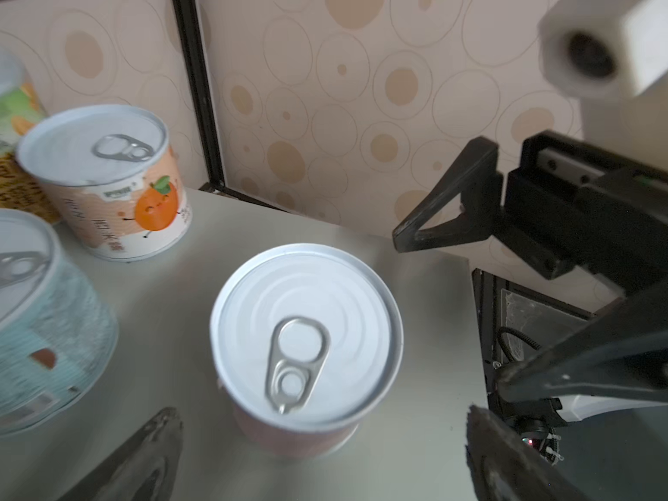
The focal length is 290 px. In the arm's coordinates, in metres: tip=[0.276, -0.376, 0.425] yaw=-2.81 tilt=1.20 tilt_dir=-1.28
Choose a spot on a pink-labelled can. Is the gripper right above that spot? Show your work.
Pink-labelled can: pixel (306, 341)
Where the gripper would land: (322, 426)
Error right in the image ≈ -0.007 m
Error up in the image ≈ 0.026 m
Image right, in the arm's axes = (cos(yaw), sin(yaw)) = (cos(-2.81), sin(-2.81)) = (-0.946, -0.326)
Image up, in the arm's axes = (-sin(yaw), cos(yaw)) = (0.326, -0.946)
Move = error right * image right + error up * image up = -0.007 * (-0.946, -0.326) + 0.026 * (0.326, -0.946) = (0.015, -0.022) m
New position = tip + move = (0.276, -0.376) + (0.015, -0.022) = (0.291, -0.398) m
Length of the move = sqrt(0.015^2 + (-0.022)^2) = 0.027 m
Lined up (within 0.02 m)? 0.027 >= 0.02, so no
